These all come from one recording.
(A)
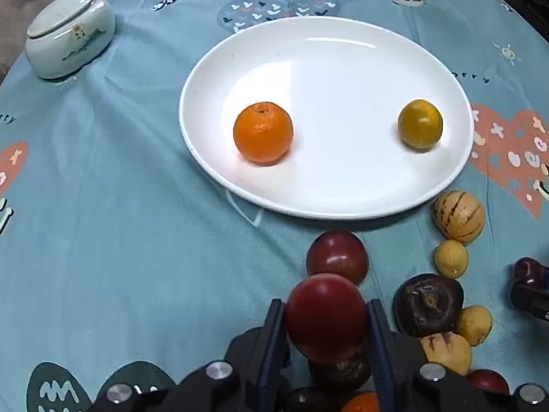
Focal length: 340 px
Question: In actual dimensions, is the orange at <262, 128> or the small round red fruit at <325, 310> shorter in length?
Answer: the small round red fruit

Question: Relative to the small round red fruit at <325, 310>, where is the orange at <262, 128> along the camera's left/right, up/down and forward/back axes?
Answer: left 1.7 in, then up 3.8 in, then forward 4.6 in

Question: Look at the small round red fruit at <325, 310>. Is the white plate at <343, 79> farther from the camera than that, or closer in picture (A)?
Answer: farther

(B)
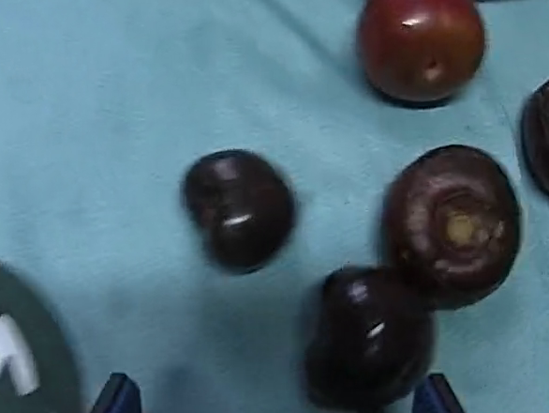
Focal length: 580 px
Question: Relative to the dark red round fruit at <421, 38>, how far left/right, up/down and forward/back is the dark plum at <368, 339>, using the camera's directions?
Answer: left 0.8 in, then down 3.1 in, then back 0.9 in

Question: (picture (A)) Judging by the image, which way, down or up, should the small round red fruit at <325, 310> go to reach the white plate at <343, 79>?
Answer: up

